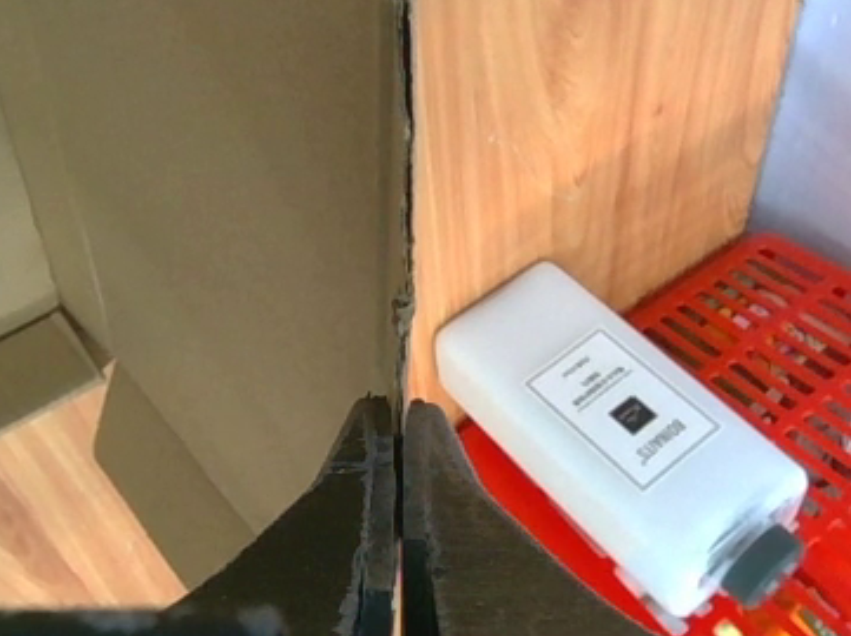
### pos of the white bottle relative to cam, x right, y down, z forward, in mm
(109, 77, 413)

